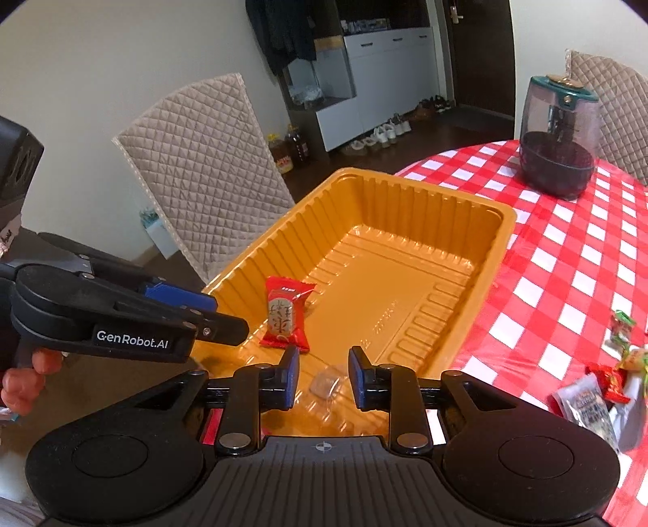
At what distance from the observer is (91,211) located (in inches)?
57.81

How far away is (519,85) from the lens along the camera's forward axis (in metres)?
0.907

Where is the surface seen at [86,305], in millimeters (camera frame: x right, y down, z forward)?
(-89, 9, 88)

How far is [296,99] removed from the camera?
1.999 meters

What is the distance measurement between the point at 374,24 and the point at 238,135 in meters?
2.171

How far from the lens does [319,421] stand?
0.225m

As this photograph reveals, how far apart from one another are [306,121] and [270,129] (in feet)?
0.934

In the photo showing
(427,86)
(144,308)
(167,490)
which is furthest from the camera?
(427,86)

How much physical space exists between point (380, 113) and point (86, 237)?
240.1 cm

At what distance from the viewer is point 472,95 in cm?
238.3

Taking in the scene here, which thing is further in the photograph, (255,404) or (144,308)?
(144,308)

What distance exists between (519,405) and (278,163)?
7.373 feet

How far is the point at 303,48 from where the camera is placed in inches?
65.26

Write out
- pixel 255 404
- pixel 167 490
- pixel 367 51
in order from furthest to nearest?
1. pixel 367 51
2. pixel 255 404
3. pixel 167 490

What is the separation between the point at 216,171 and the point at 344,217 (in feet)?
2.191

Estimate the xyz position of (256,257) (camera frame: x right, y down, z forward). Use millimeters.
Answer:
(-67, -23, 293)

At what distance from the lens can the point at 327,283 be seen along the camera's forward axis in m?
0.327

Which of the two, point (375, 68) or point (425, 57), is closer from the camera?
point (375, 68)

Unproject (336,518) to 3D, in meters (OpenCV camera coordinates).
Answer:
(0.002, 0.038, 0.037)

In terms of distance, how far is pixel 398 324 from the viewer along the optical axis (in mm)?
271

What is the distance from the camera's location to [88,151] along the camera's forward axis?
4.183 ft

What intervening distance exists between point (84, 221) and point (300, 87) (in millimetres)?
1852

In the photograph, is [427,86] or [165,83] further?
[427,86]
